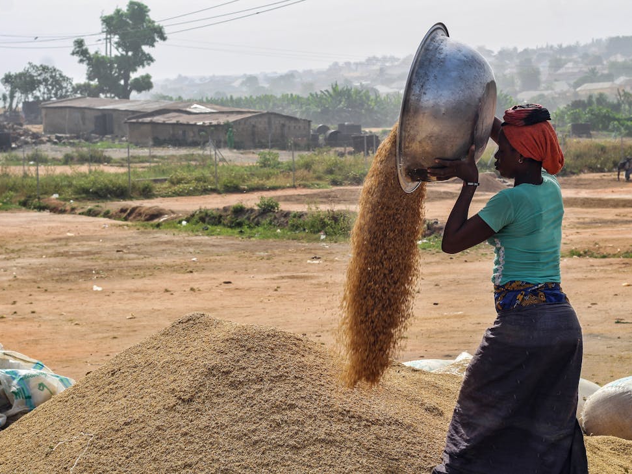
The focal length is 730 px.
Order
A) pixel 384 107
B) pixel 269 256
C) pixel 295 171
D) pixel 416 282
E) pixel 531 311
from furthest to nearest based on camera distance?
1. pixel 384 107
2. pixel 295 171
3. pixel 269 256
4. pixel 416 282
5. pixel 531 311

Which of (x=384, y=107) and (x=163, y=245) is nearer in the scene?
(x=163, y=245)

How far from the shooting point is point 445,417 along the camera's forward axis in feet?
11.8

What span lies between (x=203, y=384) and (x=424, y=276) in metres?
6.60

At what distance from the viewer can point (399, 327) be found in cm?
313

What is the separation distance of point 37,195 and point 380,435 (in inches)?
683

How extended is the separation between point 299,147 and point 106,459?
38.9 m

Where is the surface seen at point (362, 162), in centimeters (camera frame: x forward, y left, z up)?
(2554, -164, 260)

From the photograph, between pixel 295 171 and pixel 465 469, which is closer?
pixel 465 469

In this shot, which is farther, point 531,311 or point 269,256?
point 269,256

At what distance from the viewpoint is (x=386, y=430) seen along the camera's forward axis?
3214mm

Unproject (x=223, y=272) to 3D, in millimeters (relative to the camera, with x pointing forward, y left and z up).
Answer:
(10112, 1276, -490)

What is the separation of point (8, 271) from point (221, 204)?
792 cm

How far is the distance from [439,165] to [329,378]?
1.22 metres

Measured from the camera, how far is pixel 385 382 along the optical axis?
3.72 meters

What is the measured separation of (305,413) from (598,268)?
7.50m

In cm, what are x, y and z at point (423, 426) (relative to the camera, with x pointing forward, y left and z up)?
(336, -50, -87)

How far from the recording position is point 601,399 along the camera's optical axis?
13.1ft

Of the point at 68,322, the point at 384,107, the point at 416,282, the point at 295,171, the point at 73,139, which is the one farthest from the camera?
the point at 384,107

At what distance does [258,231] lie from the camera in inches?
539

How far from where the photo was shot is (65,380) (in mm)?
4519

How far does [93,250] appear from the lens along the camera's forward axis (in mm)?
11953

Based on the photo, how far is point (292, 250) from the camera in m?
11.9
